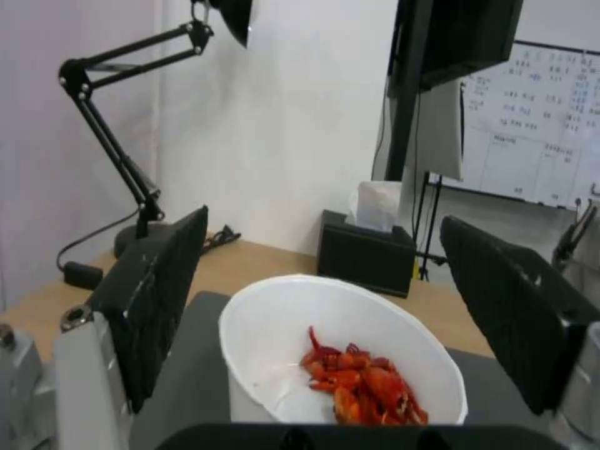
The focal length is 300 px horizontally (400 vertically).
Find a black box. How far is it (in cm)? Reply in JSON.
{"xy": [374, 260], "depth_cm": 64.2}
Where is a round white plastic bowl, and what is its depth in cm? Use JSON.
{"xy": [265, 319], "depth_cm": 36.7}
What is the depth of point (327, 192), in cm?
75.1
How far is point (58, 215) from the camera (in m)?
0.766
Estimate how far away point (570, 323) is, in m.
0.071
